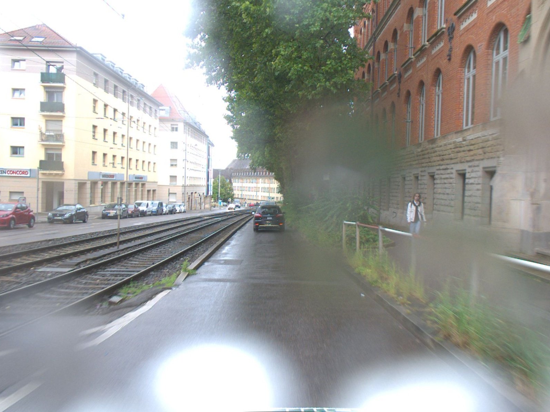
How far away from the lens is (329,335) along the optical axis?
22.4 ft

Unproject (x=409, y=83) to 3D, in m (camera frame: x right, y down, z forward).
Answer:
(7.06, -6.12, 28.81)

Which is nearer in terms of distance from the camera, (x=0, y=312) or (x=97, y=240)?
(x=0, y=312)

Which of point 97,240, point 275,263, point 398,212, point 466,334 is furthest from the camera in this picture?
point 398,212

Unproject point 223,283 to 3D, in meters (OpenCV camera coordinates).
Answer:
(-0.97, 1.42, 10.67)

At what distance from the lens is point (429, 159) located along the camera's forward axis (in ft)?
79.8

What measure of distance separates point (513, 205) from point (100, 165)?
189ft

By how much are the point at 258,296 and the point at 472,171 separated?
12073 millimetres

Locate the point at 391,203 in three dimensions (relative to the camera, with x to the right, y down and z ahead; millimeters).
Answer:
(6800, -160, 32410)

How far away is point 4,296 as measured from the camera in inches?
367

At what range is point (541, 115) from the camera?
11928mm

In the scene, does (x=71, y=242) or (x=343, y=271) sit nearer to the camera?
(x=343, y=271)

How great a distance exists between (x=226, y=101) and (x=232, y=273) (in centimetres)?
3434

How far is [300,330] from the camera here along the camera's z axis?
23.4ft

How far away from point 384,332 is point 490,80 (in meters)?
13.7

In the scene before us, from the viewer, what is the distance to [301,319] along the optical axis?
7.74 meters

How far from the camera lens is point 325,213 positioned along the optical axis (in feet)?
68.0

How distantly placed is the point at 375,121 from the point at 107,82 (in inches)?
1540

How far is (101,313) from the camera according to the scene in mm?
8696

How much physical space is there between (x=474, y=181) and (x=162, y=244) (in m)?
11.7

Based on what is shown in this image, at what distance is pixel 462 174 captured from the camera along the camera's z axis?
2068 cm

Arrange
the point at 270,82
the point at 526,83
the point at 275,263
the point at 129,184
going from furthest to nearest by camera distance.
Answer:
the point at 129,184 > the point at 270,82 > the point at 275,263 > the point at 526,83

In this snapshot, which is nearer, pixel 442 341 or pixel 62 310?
pixel 442 341
